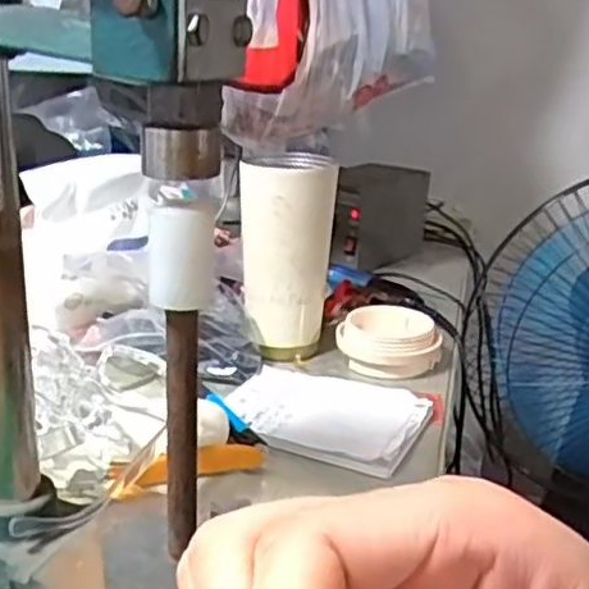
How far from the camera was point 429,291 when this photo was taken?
0.846 m

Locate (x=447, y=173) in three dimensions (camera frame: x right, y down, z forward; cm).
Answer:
(25.8, -20.4, 138.8)

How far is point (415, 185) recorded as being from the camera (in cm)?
102.9

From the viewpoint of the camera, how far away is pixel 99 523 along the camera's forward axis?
392 millimetres

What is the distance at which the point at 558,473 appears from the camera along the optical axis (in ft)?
2.553

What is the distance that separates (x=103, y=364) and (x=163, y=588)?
18.8 cm

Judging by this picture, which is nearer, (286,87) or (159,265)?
(159,265)

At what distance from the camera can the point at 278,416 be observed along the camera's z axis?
0.569m

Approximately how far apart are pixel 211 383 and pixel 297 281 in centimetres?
11.2

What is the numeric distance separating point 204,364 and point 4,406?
10.52 inches

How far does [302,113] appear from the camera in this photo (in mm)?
748

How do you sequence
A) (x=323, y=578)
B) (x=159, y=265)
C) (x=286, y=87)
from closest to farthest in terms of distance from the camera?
(x=323, y=578) → (x=159, y=265) → (x=286, y=87)

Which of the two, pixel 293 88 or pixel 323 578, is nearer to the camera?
pixel 323 578

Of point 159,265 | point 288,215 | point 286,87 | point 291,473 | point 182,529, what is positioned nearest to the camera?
point 159,265

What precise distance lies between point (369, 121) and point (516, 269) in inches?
18.32

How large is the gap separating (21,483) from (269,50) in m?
0.446

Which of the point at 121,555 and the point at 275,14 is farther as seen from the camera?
the point at 275,14

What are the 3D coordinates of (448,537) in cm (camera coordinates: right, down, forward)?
(3.0, 4.8, 15.5)

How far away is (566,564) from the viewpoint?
162 millimetres

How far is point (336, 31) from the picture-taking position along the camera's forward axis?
71.6 cm

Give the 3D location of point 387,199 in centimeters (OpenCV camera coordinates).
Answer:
(11.8, -12.2, 104.3)

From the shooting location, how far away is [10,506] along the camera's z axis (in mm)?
377

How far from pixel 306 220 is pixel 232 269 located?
0.481 ft
